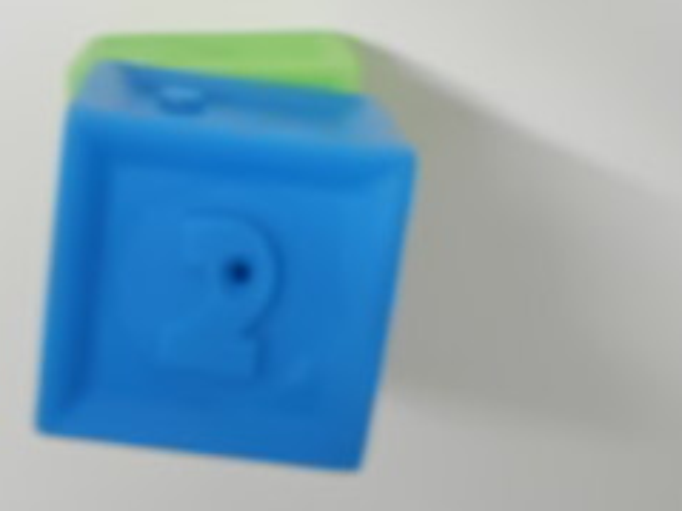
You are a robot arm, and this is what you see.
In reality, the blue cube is 0.052 m wide.
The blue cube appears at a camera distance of 0.219 m.
